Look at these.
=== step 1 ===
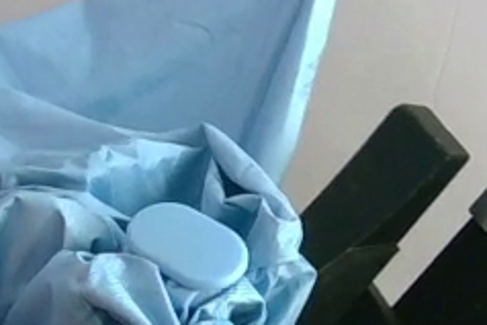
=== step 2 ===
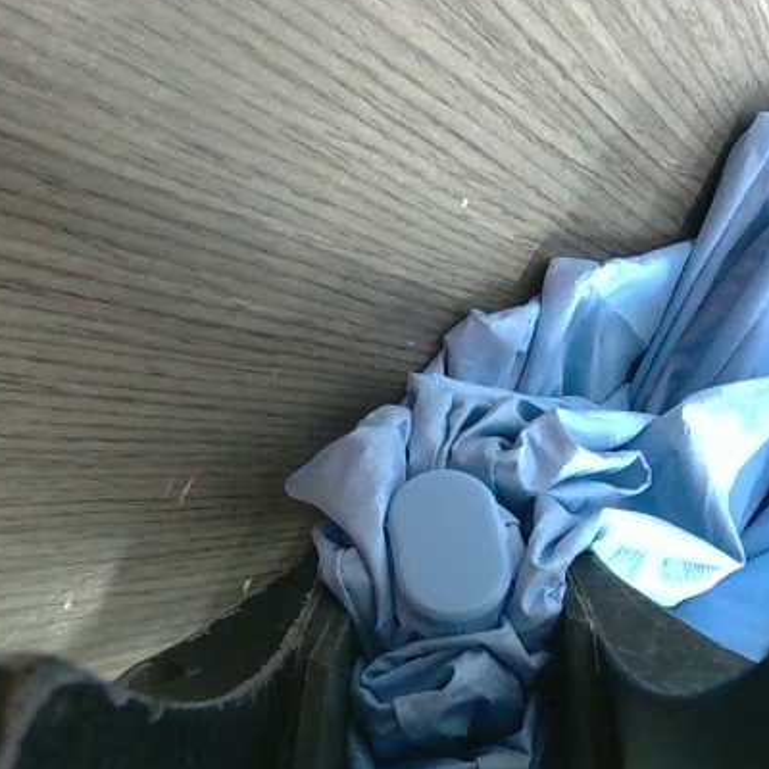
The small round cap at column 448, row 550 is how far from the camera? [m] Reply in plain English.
In this image, the depth of the small round cap at column 448, row 550 is roughly 0.104 meters.
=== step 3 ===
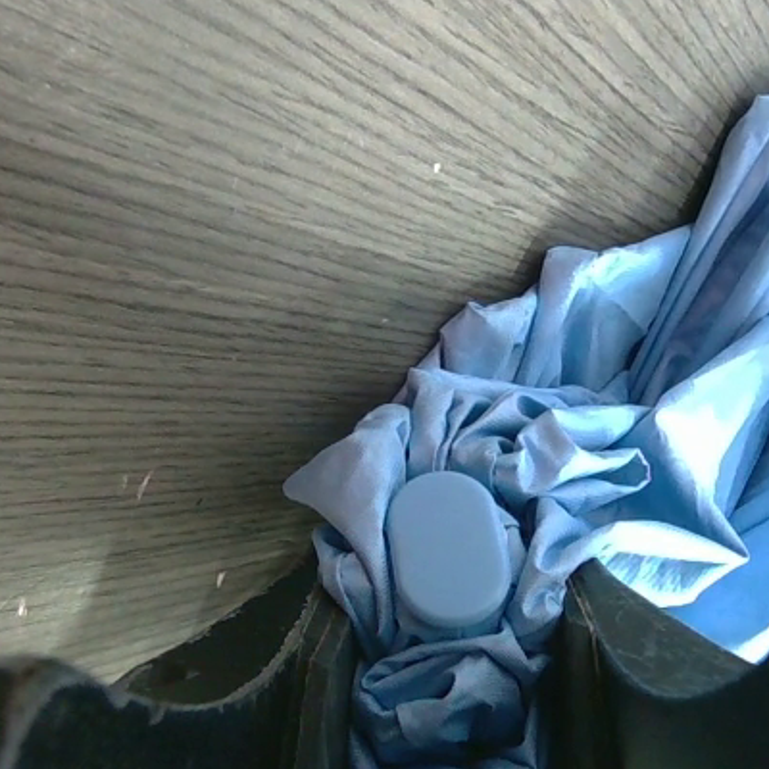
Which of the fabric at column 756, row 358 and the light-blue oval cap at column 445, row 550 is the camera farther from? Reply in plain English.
Between the fabric at column 756, row 358 and the light-blue oval cap at column 445, row 550, the one lying at greater depth is the fabric.
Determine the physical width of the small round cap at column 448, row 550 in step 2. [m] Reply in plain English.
To grasp the small round cap at column 448, row 550 in step 2, the gripper must open about 0.016 meters.
